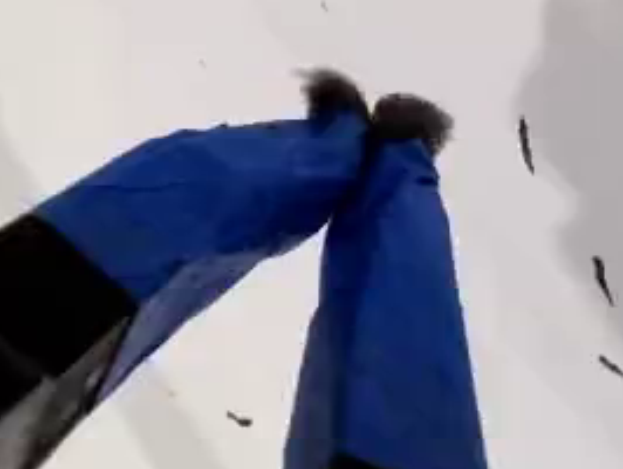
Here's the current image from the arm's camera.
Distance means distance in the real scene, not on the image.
> How far would I have to move to get from the spot at [251, 366] to the spot at [488, 395] in a straight line?
~85 millimeters
> Now determine: the spot at [488, 395] or the spot at [251, 366], which is farther from the camera?
the spot at [251, 366]
> Estimate how far from the lens the spot at [530, 170] is.
~215 millimeters
> is the spot at [493, 38] behind the spot at [172, 87] depth-wise
no
> How far back from the lens is the spot at [481, 111]?
~223 millimeters
> How far from the camera would you say the spot at [607, 12] is?
~195 millimeters
